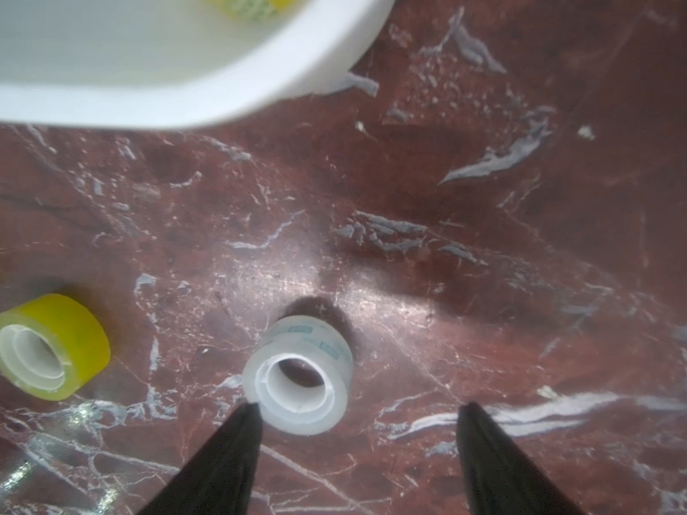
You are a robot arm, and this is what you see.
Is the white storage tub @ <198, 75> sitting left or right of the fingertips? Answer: Left, no doubt.
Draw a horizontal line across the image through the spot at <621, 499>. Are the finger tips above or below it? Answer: The finger tips appear above the spot at <621, 499> in the image.
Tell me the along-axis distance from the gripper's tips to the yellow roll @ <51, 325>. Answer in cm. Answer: 4.5 centimeters from the fingertips.
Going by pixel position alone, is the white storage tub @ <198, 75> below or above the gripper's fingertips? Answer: The white storage tub @ <198, 75> appears above the gripper's fingertips in the photo.
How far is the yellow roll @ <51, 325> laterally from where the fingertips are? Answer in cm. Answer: I'd say 14.6 centimeters to the left.
